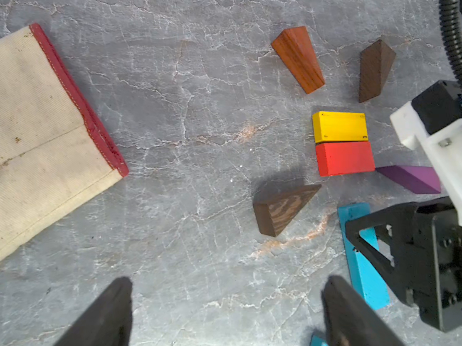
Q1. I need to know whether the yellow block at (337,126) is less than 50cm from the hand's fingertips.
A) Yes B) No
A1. A

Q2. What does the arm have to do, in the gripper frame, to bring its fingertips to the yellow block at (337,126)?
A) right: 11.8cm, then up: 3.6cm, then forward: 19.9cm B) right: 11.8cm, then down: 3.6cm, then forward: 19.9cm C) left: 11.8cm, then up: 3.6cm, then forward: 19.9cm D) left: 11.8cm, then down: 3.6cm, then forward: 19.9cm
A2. B

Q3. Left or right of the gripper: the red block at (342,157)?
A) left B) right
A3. B

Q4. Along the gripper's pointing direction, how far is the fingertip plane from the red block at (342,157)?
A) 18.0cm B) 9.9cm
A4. A

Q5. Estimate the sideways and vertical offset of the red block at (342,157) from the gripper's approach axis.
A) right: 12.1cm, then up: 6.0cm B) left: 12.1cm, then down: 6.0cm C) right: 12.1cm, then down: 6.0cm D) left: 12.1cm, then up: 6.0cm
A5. C

